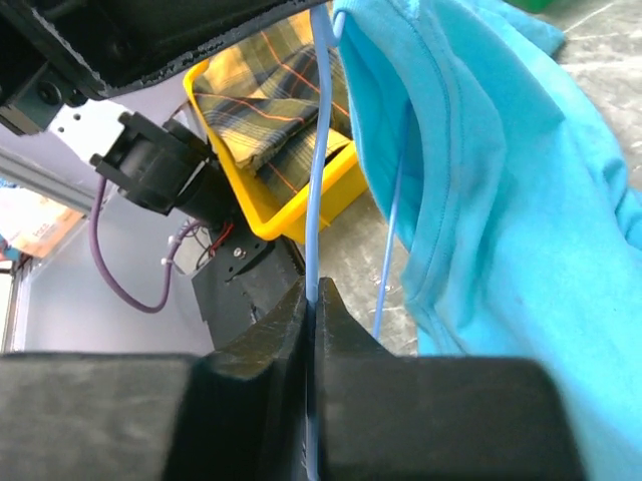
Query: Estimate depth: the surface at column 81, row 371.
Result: 0.03 m
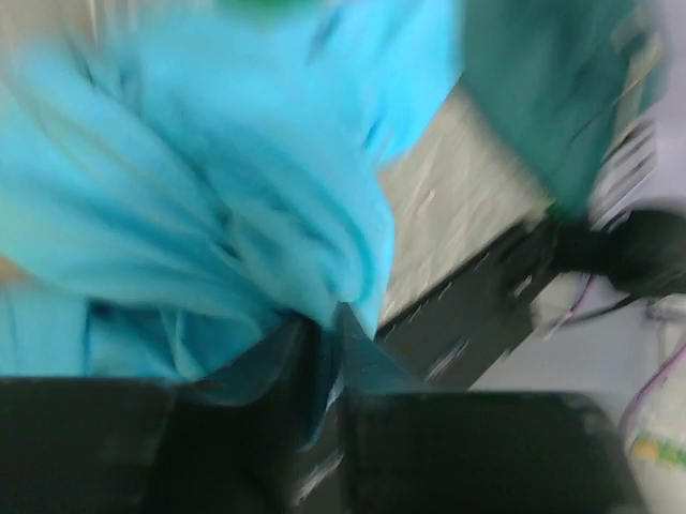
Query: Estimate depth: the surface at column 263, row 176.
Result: 0.18 m
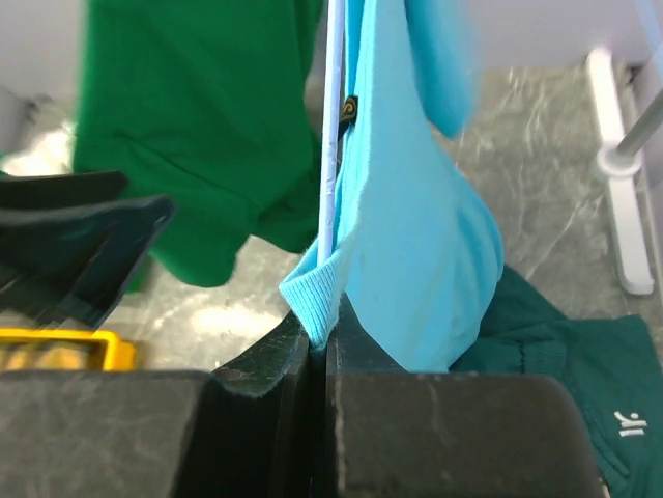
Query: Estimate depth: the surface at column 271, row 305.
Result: 0.62 m
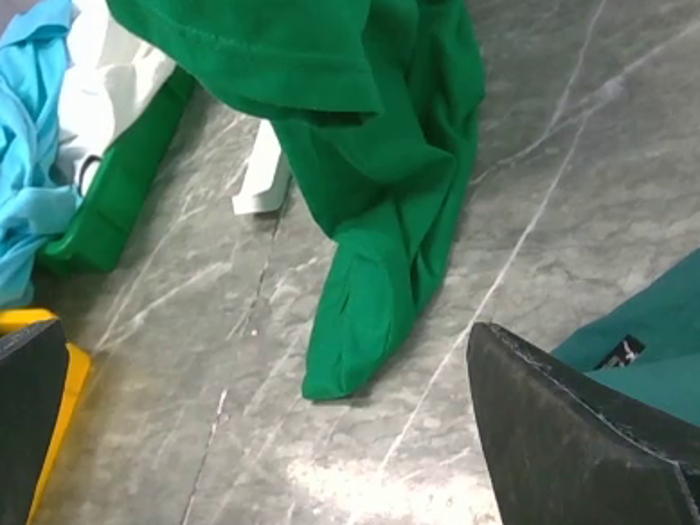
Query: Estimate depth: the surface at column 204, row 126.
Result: 0.65 m
